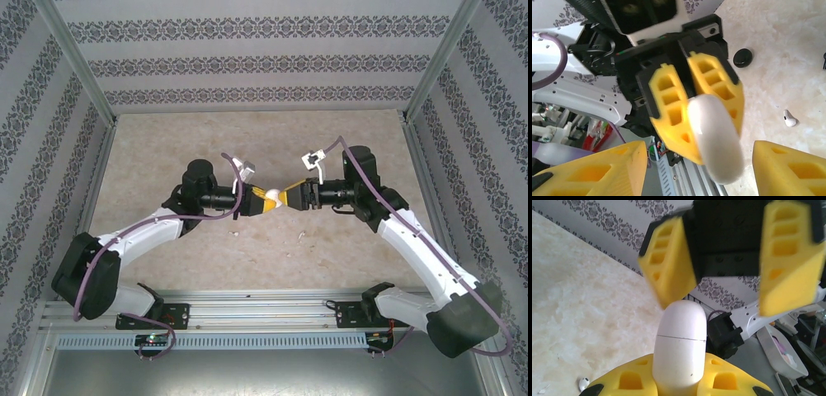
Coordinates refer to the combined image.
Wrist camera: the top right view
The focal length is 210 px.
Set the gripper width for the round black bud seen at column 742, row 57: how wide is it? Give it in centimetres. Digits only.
4.8
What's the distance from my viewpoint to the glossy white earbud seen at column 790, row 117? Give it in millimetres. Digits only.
349
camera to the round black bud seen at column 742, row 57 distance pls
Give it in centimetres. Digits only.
47.9
